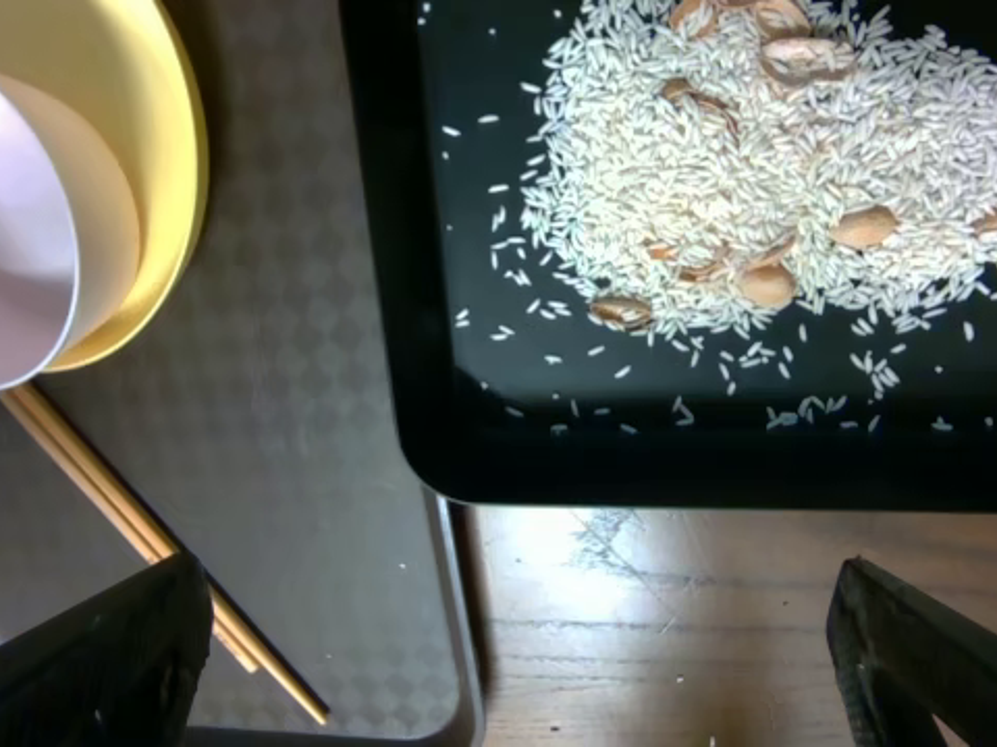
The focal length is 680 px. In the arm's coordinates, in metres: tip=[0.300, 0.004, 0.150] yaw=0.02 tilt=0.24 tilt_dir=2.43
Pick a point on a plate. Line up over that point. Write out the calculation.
Plate: pixel (94, 50)
Spot straight below the gripper: (591, 352)
Error right in the picture ~ -0.185 m
Error up in the picture ~ 0.107 m
Picture right, in the arm's axes = (cos(yaw), sin(yaw)) = (cos(0.02), sin(0.02)) = (1.000, 0.020)
Picture up, in the arm's axes = (-sin(yaw), cos(yaw)) = (-0.020, 1.000)
Move = error right * picture right + error up * picture up = -0.185 * (1.000, 0.020) + 0.107 * (-0.020, 1.000) = (-0.187, 0.103) m
Goal = tip + move = (0.300, 0.004) + (-0.187, 0.103) = (0.113, 0.107) m
Distance to move = sqrt((-0.187)**2 + 0.103**2) = 0.213 m
Lined up to begin with (within 0.02 m)? 0.213 >= 0.02, so no
